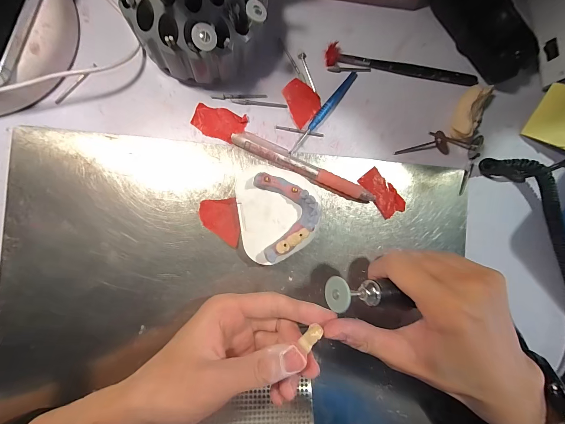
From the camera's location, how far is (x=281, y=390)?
17.3cm

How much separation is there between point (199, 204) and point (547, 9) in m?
0.370

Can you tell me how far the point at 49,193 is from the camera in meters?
0.213

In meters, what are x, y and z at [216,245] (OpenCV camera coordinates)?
(-0.055, 0.028, 0.228)

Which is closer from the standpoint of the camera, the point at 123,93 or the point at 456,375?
the point at 456,375

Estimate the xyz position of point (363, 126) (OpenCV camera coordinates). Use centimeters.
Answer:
(7.6, -8.0, 25.3)

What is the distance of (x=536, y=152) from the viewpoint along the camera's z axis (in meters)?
0.275

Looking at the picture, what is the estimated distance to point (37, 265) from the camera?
0.212m

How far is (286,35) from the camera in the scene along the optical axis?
0.242 m

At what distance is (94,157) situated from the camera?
0.717 feet

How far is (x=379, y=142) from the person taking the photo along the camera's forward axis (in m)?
0.253

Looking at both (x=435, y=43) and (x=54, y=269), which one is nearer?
(x=54, y=269)

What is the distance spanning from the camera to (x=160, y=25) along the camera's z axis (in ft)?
0.578

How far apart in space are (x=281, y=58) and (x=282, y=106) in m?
0.043

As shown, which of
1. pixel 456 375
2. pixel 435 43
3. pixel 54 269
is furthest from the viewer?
pixel 435 43

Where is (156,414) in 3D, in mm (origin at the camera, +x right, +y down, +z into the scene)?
(-71, 113, 151)

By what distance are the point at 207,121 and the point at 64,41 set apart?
0.388 feet

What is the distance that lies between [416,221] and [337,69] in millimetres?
159

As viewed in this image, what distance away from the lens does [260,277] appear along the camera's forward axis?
0.762 feet

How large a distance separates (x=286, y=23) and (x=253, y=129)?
10.2cm

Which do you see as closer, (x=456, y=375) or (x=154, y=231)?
(x=456, y=375)

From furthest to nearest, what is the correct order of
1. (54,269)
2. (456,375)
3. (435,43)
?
(435,43) → (54,269) → (456,375)

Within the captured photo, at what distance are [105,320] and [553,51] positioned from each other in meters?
0.465
